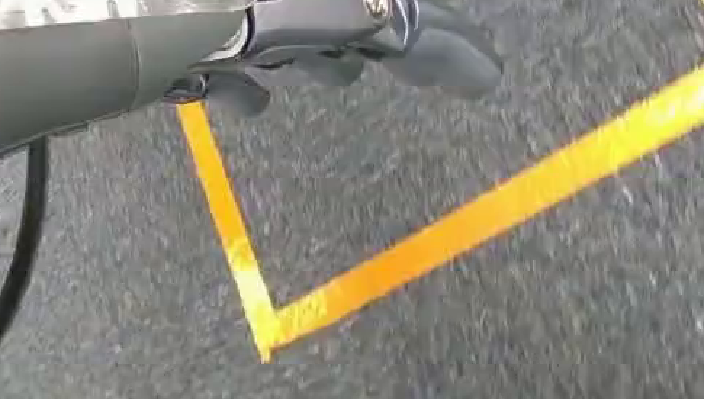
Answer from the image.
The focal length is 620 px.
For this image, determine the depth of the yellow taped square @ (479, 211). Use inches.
24.9 inches
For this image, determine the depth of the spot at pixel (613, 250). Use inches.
22.2 inches
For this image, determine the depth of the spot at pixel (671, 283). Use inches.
21.1 inches
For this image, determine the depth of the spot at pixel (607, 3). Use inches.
23.7 inches
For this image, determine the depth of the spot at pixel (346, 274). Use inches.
27.5 inches
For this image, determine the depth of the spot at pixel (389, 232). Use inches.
26.8 inches
